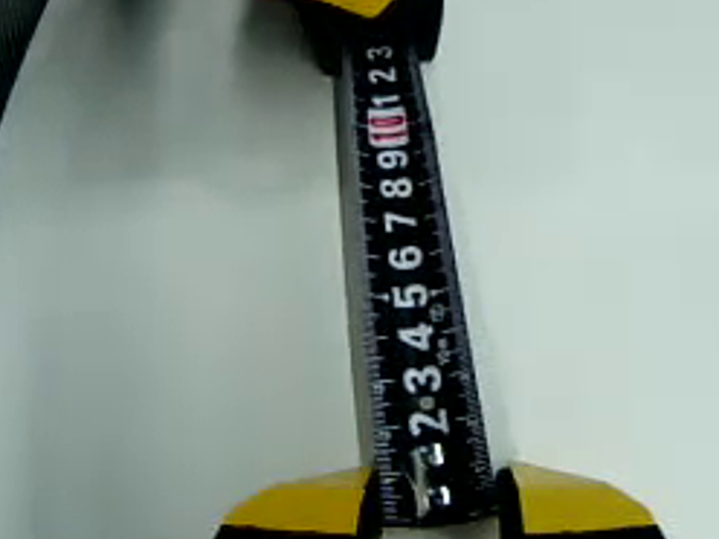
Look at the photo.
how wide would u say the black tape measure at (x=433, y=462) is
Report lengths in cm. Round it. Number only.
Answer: 2
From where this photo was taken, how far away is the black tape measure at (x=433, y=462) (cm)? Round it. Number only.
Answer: 12
